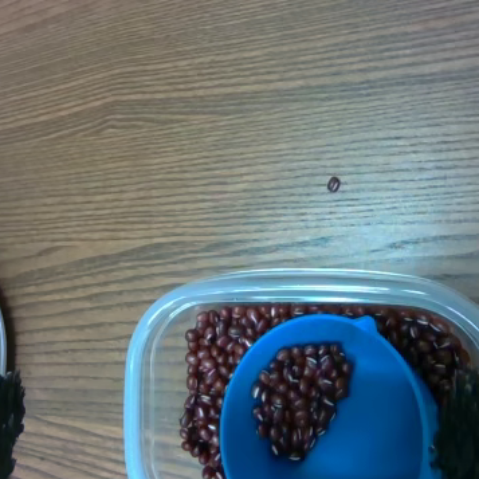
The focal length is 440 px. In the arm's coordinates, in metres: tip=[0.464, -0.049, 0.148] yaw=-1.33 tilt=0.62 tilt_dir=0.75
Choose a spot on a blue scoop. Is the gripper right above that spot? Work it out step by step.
Blue scoop: pixel (372, 447)
Spot straight below the gripper: (316, 339)
Gap right in the picture ≈ 0.023 m
Gap up in the picture ≈ -0.048 m
Picture right, in the arm's axes = (cos(yaw), sin(yaw)) = (cos(-1.33), sin(-1.33)) = (0.238, -0.971)
Picture up, in the arm's axes = (-sin(yaw), cos(yaw)) = (0.971, 0.238)
Move = gap right * picture right + gap up * picture up = 0.023 * (0.238, -0.971) + (-0.048) * (0.971, 0.238) = (-0.041, -0.034) m
Goal = tip + move = (0.464, -0.049) + (-0.041, -0.034) = (0.423, -0.083) m
Length of the move = sqrt((-0.041)^2 + (-0.034)^2) = 0.053 m
Lined up (within 0.02 m)? 0.053 >= 0.02, so no
